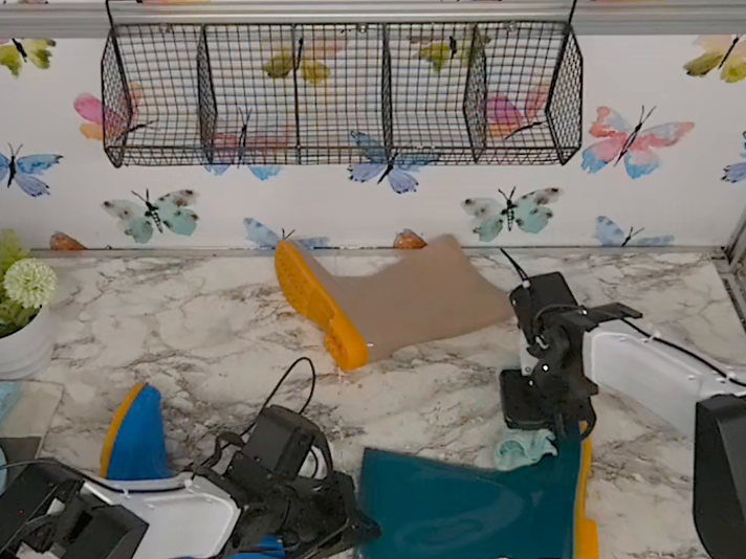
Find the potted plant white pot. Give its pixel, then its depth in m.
(20, 350), 1.020 m
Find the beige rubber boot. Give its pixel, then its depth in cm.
(360, 321), 107.1 cm
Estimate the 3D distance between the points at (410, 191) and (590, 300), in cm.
31.5
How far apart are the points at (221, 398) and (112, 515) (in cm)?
56.2
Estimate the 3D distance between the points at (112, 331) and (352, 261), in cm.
37.7
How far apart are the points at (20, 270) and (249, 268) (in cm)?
35.3
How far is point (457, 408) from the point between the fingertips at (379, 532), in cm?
22.3
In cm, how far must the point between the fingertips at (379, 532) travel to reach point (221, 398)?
29.5
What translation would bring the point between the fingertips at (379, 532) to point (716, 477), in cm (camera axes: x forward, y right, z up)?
-35.3, 21.3, 13.0
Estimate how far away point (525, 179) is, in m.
1.176
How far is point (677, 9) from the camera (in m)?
0.930
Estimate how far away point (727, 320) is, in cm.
115.7
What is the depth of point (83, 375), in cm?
109.2
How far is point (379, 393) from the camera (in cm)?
107.3
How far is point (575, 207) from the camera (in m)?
1.202
